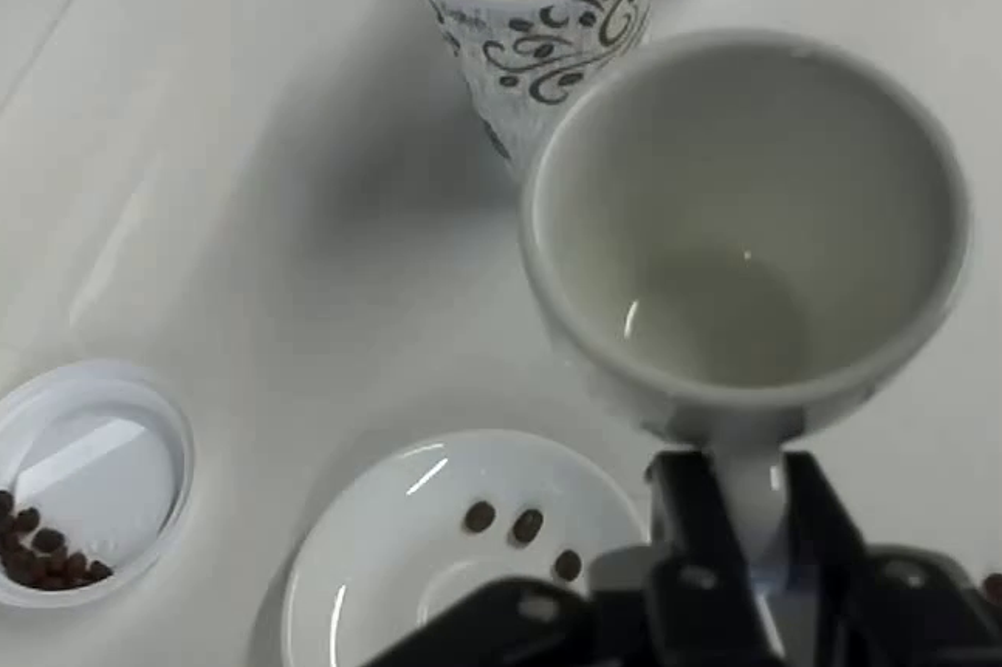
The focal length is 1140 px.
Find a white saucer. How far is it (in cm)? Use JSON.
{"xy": [329, 581], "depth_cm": 37.1}
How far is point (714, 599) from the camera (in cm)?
12.3
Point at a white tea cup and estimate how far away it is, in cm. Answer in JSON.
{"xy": [753, 177], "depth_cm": 18.4}
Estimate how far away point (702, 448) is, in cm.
16.2
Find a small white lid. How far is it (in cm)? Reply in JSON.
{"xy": [149, 443], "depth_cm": 42.0}
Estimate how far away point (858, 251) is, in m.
0.18
